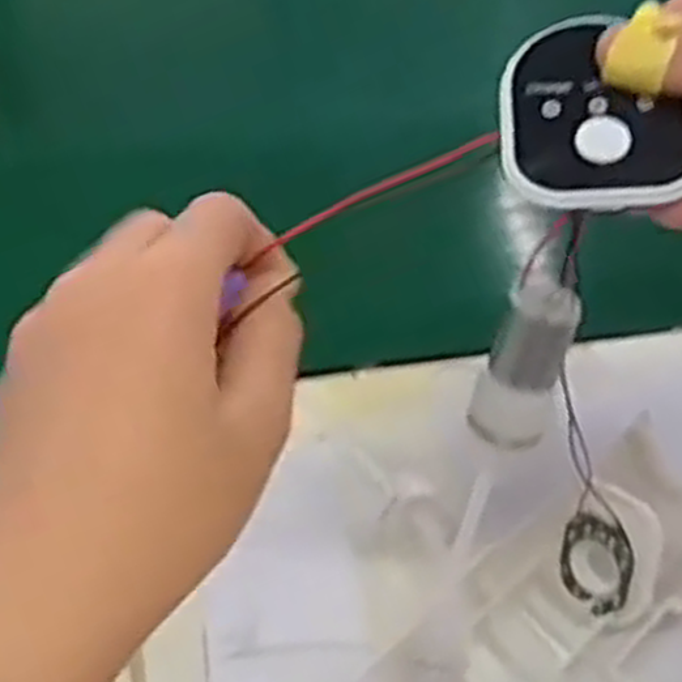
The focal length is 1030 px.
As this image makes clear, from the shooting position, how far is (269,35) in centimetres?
117.7

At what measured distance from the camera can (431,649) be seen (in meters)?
0.396

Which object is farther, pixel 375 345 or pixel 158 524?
pixel 375 345

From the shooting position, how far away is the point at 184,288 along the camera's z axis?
0.247 meters

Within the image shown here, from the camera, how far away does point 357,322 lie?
1.232m

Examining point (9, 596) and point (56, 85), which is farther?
point (56, 85)

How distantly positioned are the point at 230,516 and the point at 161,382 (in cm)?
3.5

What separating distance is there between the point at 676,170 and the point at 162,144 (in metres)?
1.071

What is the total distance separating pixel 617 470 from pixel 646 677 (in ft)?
0.283

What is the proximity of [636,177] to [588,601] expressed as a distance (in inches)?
8.77

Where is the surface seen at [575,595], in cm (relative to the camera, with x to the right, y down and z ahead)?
(9.4, 10.2, 43.4)

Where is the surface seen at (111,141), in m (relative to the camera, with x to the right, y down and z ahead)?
(-0.288, -0.250, 1.263)

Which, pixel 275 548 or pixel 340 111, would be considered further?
pixel 340 111

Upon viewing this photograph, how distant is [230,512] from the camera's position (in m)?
0.239

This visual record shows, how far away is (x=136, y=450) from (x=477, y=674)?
0.784 ft

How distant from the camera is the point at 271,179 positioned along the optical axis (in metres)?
1.282

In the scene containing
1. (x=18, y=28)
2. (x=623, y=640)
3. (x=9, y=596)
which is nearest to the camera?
(x=9, y=596)

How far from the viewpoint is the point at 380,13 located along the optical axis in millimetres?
1123

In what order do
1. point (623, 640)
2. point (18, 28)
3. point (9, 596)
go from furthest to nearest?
point (18, 28), point (623, 640), point (9, 596)

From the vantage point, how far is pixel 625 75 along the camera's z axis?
0.882 ft

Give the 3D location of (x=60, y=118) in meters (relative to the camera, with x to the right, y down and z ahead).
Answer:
(-0.350, -0.279, 1.252)

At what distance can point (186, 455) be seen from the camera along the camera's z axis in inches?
9.25

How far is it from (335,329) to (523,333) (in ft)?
2.917
